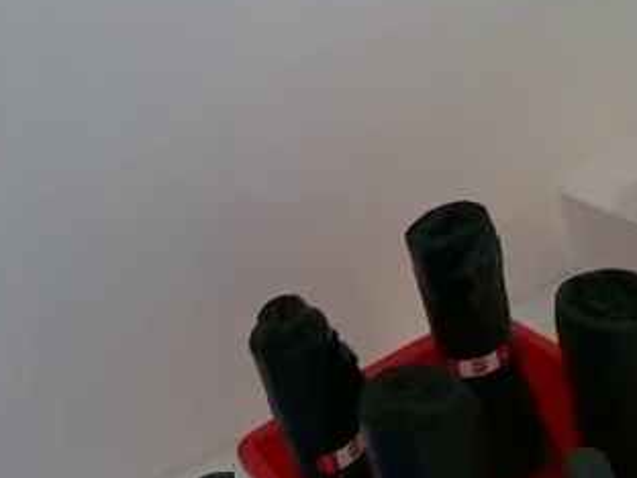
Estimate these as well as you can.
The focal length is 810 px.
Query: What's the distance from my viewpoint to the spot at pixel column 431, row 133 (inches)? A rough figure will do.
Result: 22 inches.
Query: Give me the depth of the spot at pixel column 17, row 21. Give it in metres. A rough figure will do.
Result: The camera is 0.43 metres from the spot at pixel column 17, row 21.
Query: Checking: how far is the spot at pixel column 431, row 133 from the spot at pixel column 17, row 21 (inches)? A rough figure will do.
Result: I get 11 inches.
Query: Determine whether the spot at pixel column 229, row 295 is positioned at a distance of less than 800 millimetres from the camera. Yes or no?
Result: yes
